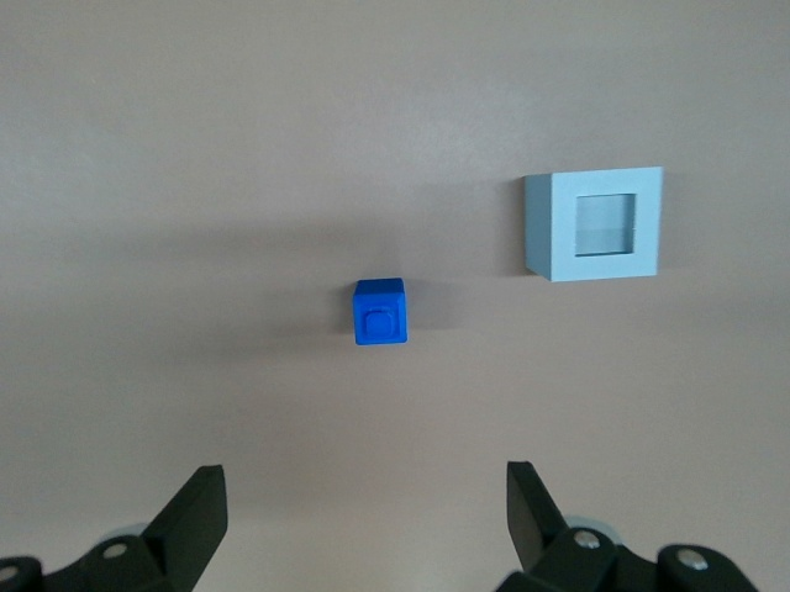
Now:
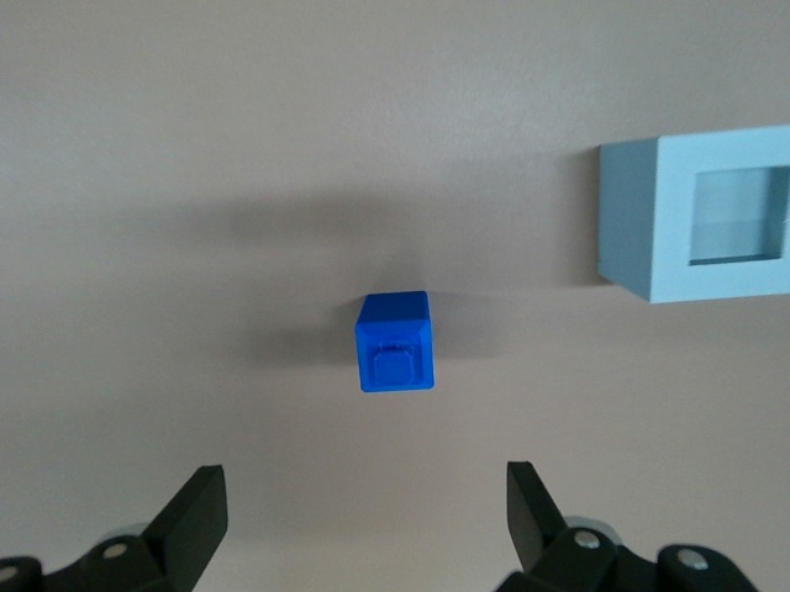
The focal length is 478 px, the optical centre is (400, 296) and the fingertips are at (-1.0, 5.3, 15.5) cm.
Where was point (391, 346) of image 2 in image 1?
[377, 310]
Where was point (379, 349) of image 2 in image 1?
[369, 312]
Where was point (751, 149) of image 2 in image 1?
[611, 182]
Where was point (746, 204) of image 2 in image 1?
[612, 217]
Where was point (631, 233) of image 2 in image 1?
[541, 236]
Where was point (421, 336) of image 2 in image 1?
[398, 303]
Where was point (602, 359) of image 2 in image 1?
[530, 329]
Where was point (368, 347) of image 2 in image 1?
[361, 311]
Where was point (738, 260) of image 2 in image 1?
[608, 254]
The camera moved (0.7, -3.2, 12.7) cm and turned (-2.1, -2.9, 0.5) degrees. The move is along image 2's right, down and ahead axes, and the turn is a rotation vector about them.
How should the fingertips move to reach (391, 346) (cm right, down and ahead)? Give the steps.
Same point in image 1: (377, 310)
Lens distortion: small
Without the rotation = (377, 310) rotated by (2.1, 2.9, -0.5) degrees = (401, 293)
Parallax in y = 293 - 346 = -53 px
Pixels from centre = 293 - 296 = -3 px
Depth = (focal length * move down - pixels from centre * move ahead) / parallax = (478 * (-3.2) - (-3) * 12.7) / (-53) = (-1529.6 - (-38.1)) / (-53) = -1491.5 / (-53) = 28.1 cm
Right of the camera = (x - centre x) * depth / focal length = (391 - 400) * 28.1 / 478 = -0.5 cm
Down from the camera = (y - centre y) * depth / focal length = (346 - 296) * 28.1 / 478 = 2.9 cm
Offset = (right, down, depth) - fingertips = (-0.5, 2.9, 28.1) - (-1.0, 5.3, 15.5) = (0.5, -2.4, 12.6) cm
Would closing now pinch that exact spot? no
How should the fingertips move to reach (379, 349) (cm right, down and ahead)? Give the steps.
Same point in image 1: (369, 312)
Lens distortion: small
Without the rotation = (369, 312) rotated by (2.1, 2.9, -0.5) degrees = (393, 295)
Parallax in y = 295 - 349 = -54 px
Pixels from centre = 295 - 296 = -1 px
Depth = (focal length * move down - pixels from centre * move ahead) / parallax = (478 * (-3.2) - (-1) * 12.7) / (-54) = (-1529.6 - (-12.7)) / (-54) = -1516.9 / (-54) = 28.1 cm
Right of the camera = (x - centre x) * depth / focal length = (379 - 400) * 28.1 / 478 = -1.2 cm
Down from the camera = (y - centre y) * depth / focal length = (349 - 296) * 28.1 / 478 = 3.1 cm
Offset = (right, down, depth) - fingertips = (-1.2, 3.1, 28.1) - (-1.0, 5.3, 15.5) = (-0.2, -2.2, 12.6) cm
Would closing now pinch that exact spot? no
